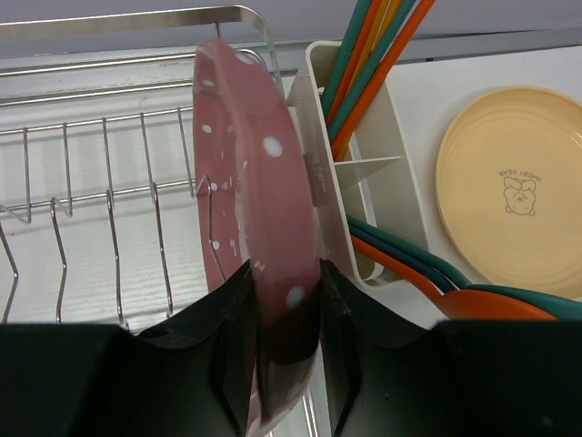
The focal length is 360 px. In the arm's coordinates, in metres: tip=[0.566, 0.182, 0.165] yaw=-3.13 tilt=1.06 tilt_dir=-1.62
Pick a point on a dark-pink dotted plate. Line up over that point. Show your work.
Dark-pink dotted plate: at (259, 182)
Spot straight below the gripper: (288, 267)
Offset right in the image ≈ -0.013 m
Offset up in the image ≈ 0.022 m
Image right, in the arm's axes = (cos(yaw), sin(yaw)) = (cos(-3.13), sin(-3.13)) = (-1.000, -0.012)
Image up, in the arm's axes = (-sin(yaw), cos(yaw)) = (0.012, -1.000)
Move = offset right · image right + offset up · image up = -0.013 · (-1.000, -0.012) + 0.022 · (0.012, -1.000) = (0.013, -0.022) m
Goal = tip + move = (0.566, 0.182) + (0.013, -0.022) = (0.579, 0.160) m
Distance to move = √(0.013² + (-0.022)²) = 0.026 m
Lined up to begin with (within 0.02 m)? 0.026 ≥ 0.02, so no
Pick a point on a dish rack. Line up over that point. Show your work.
Dish rack: at (136, 20)
Spot straight below the gripper: (288, 267)
Offset right in the image ≈ -0.085 m
Offset up in the image ≈ 0.145 m
Image right, in the arm's axes = (cos(yaw), sin(yaw)) = (cos(-3.13), sin(-3.13)) = (-1.000, -0.012)
Image up, in the arm's axes = (-sin(yaw), cos(yaw)) = (0.012, -1.000)
Move = offset right · image right + offset up · image up = -0.085 · (-1.000, -0.012) + 0.145 · (0.012, -1.000) = (0.087, -0.144) m
Goal = tip + move = (0.566, 0.182) + (0.087, -0.144) = (0.653, 0.038) m
Distance to move = √(0.087² + (-0.144)²) = 0.168 m
Lined up to begin with (within 0.02 m)? 0.168 ≥ 0.02, so no
